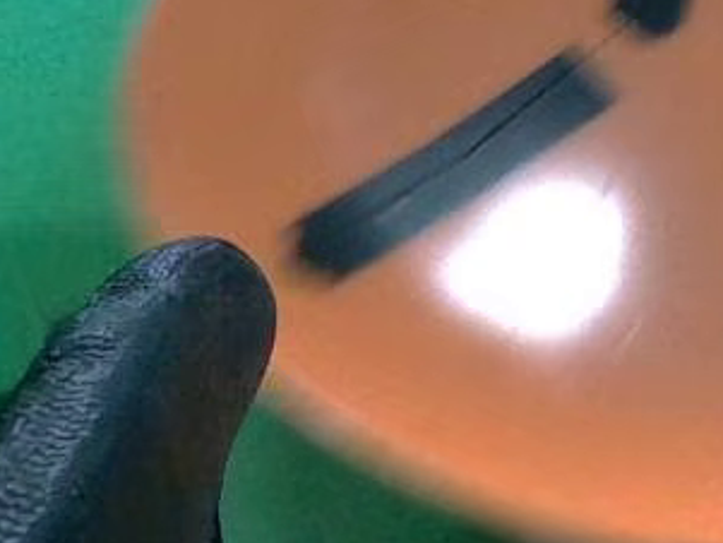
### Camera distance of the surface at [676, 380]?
The depth is 20.3 centimetres.

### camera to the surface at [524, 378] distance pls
I'd say 20.8 centimetres.

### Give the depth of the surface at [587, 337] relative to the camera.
Its depth is about 21.1 centimetres.

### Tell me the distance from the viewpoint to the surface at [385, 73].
That's 23.3 centimetres.

